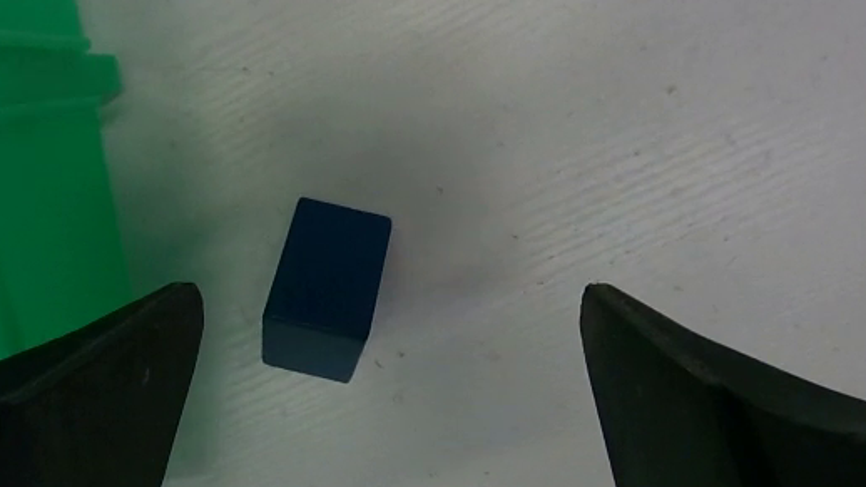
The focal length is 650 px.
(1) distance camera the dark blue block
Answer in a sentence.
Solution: The dark blue block sits 180 millimetres from the camera.
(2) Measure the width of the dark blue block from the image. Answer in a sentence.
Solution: To fit around the dark blue block, the fingers should spread 28 millimetres.
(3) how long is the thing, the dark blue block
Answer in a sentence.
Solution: A ruler laid along the dark blue block would read about 52 millimetres.
